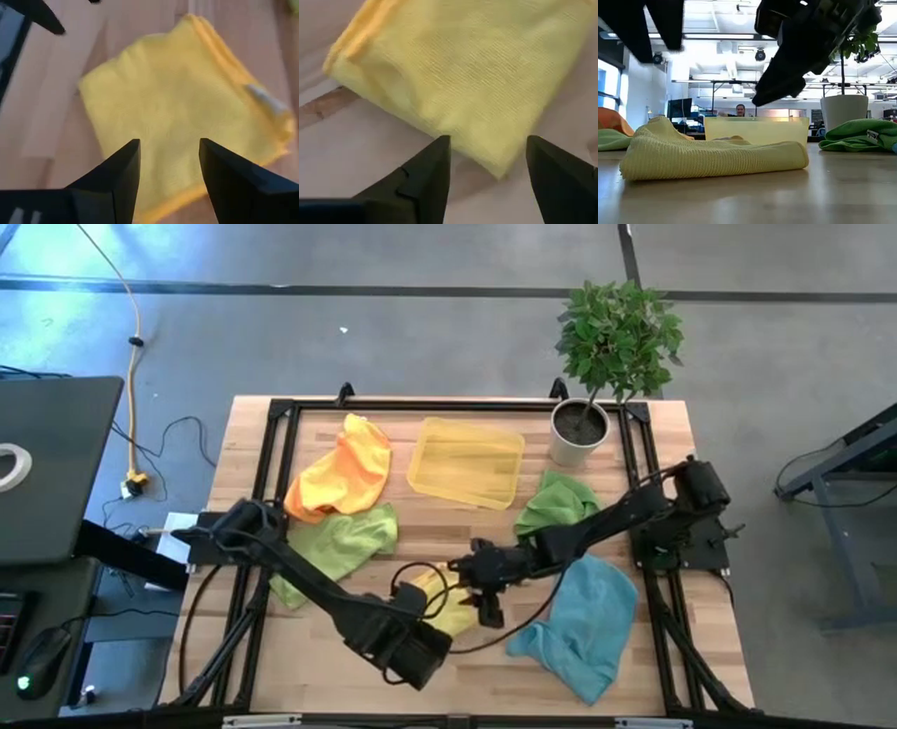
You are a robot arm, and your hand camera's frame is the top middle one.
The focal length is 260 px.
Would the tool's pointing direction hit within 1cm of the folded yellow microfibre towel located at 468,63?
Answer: Nope
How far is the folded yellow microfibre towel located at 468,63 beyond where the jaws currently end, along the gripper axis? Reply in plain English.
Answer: 7.2cm forward.
